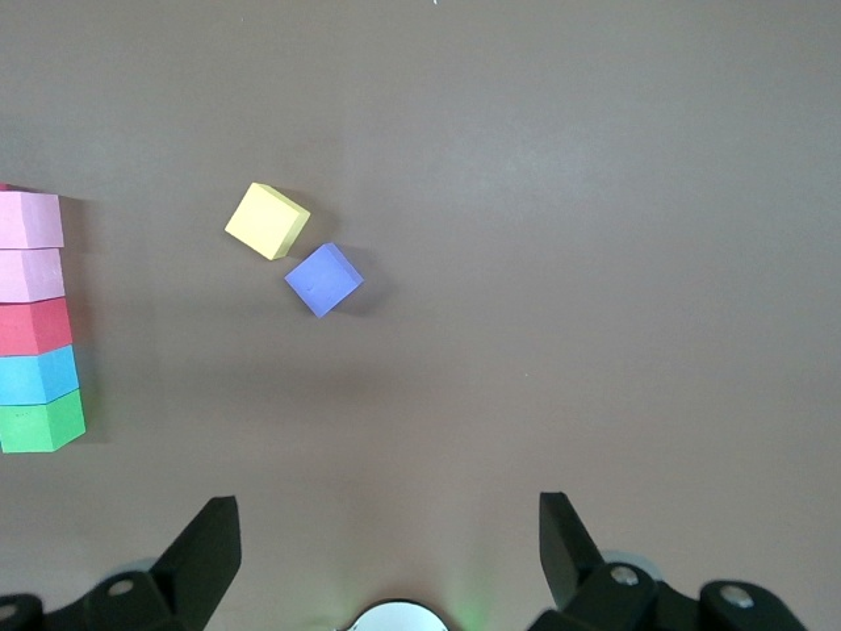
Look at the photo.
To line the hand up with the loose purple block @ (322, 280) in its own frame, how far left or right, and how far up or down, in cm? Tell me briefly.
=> Go 9.8 centimeters left and 5.3 centimeters up.
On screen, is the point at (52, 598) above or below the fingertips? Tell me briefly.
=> In the frame, the point at (52, 598) is below the fingertips.
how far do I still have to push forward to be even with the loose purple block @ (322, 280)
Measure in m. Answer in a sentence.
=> Projected onto the approach axis, the distance from the fingertips to the loose purple block @ (322, 280) comes to 0.414 meters.
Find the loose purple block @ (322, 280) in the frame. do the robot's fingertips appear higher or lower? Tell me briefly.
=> In the frame, the robot's fingertips appear lower than the loose purple block @ (322, 280).
